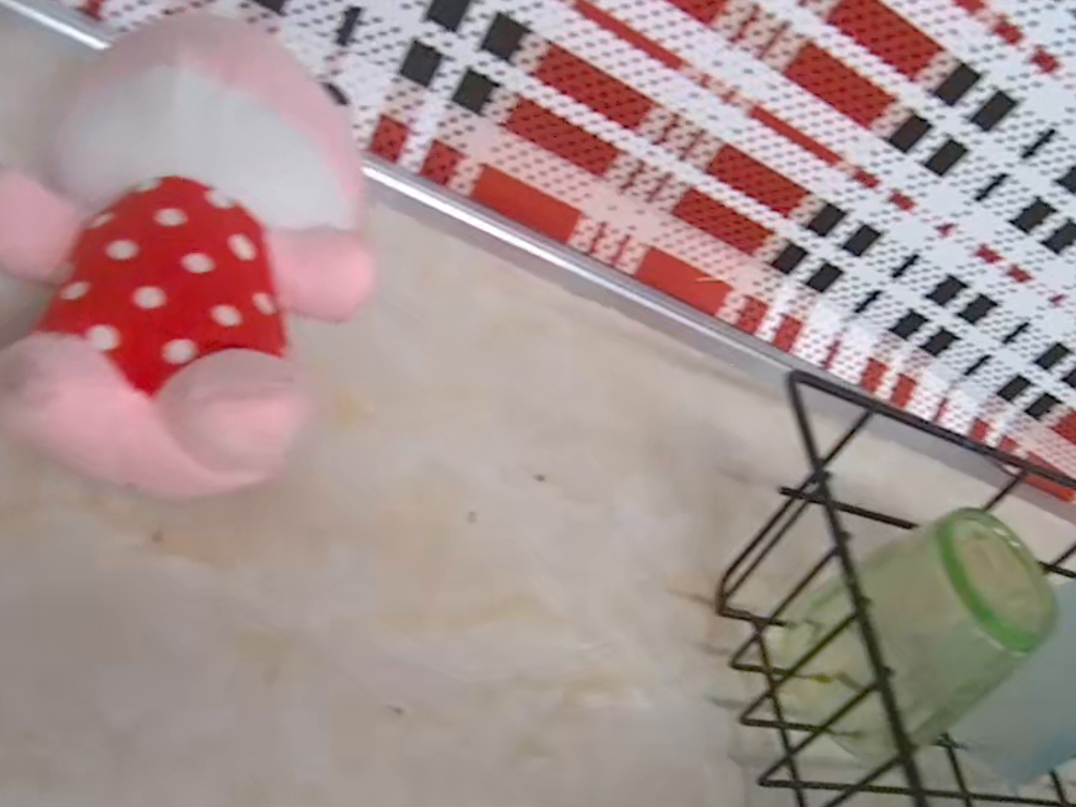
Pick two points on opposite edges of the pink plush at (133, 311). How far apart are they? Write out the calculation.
Actual span ≈ 16.4 cm
Opposite edges: (59, 459), (272, 39)
Apparent span = √((272 − 59)² + (459 − 39)²) = 471 px
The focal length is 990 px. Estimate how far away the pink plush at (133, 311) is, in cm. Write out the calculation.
Distance from the camera = focal length × actual span / apparent span = 990 × 16.4 / 471 = 34.5 cm
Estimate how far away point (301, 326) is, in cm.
42.3
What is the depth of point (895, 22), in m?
0.510
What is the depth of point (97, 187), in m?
0.341
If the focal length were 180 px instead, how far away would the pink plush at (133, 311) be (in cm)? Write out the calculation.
Distance from the camera = focal length × actual span / apparent span = 180 × 16.4 / 471 = 6.3 cm
